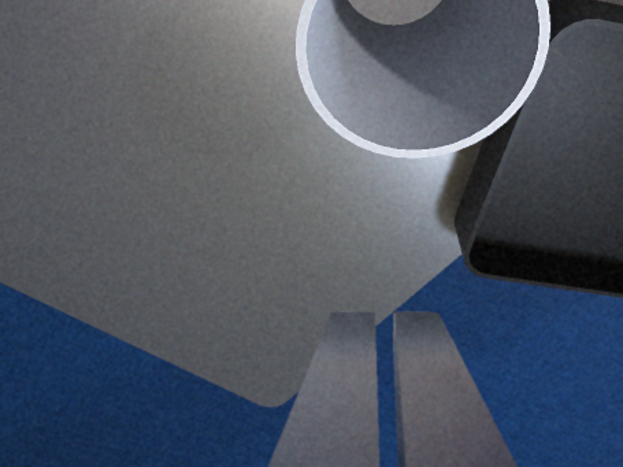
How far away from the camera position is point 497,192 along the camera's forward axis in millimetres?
310

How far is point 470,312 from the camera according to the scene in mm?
366

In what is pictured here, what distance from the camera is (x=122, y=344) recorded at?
1.266ft

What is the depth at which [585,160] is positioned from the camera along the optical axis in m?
0.297

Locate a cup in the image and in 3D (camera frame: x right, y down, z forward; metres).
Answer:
(421, 30), at (0.044, -0.081, 0.250)

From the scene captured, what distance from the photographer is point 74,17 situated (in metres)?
0.263

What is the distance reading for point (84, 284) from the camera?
14.00 inches

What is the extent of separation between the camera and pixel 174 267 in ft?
1.139

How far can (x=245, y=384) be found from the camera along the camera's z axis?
0.406 meters
